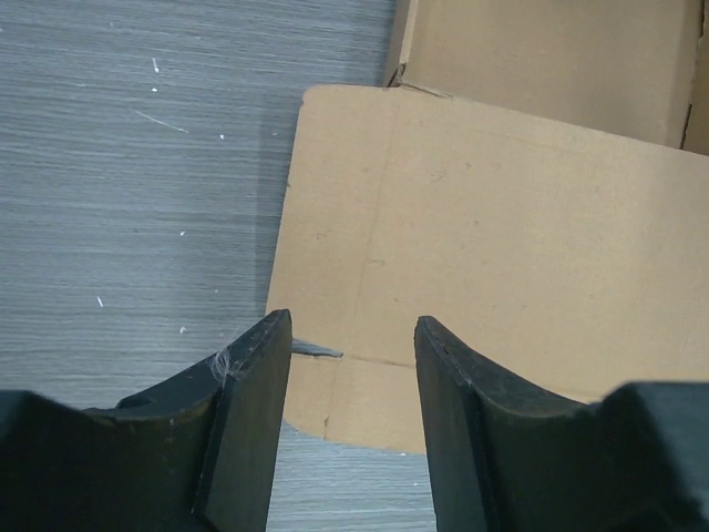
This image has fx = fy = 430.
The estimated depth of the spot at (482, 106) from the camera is 26.9 centimeters.
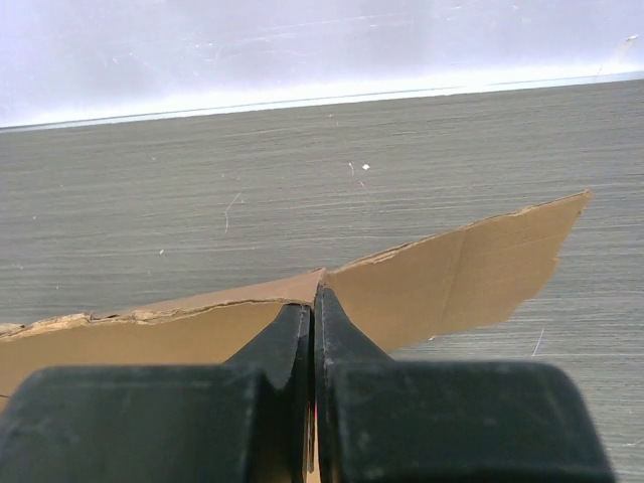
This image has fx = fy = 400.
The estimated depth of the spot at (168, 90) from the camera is 54.3 centimeters.
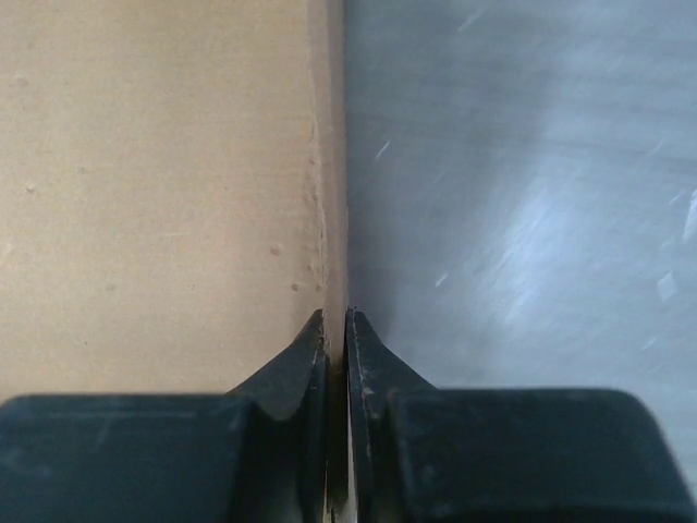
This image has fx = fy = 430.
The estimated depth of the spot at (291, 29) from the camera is 14.0 centimeters.
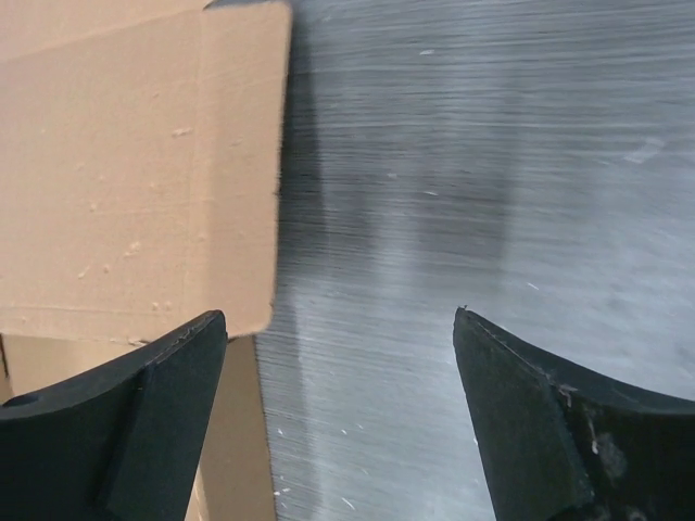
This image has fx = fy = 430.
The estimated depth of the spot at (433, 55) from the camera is 19.4 centimeters.
